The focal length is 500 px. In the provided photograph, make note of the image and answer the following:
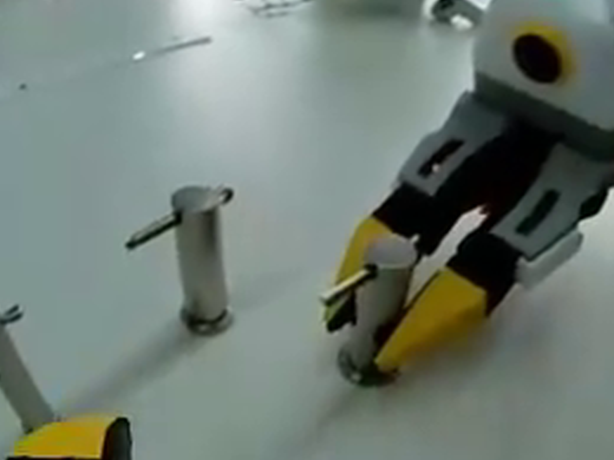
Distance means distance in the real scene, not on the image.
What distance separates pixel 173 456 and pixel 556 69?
0.21 m

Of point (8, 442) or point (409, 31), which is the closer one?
point (8, 442)

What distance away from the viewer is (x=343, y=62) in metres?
0.56

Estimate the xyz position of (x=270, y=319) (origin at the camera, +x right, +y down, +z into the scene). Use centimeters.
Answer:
(-1.8, 4.2, 23.2)

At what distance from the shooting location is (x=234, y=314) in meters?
0.23

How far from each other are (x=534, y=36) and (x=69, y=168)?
0.31 meters

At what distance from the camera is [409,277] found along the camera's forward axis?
0.576 ft

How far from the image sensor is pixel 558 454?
0.561 feet

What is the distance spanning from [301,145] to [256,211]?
0.10 metres

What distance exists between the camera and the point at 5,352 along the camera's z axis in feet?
0.46

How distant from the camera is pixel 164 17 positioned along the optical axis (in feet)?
2.30

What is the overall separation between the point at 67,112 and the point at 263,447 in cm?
35.6

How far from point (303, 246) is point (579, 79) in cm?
16.8

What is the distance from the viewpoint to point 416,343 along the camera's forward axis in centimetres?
17.8

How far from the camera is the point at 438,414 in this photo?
0.625 ft

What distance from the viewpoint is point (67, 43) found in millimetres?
580

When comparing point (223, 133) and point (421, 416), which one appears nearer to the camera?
point (421, 416)

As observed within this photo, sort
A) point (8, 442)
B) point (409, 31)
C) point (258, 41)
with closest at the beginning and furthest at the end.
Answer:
1. point (8, 442)
2. point (258, 41)
3. point (409, 31)

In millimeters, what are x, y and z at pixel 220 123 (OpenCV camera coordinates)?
(-72, -85, 400)

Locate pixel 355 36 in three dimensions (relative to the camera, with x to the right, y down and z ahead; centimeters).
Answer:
(6.2, -27.3, 66.8)

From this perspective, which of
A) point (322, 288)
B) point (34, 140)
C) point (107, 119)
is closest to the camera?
point (322, 288)

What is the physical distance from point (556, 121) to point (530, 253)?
0.06 metres
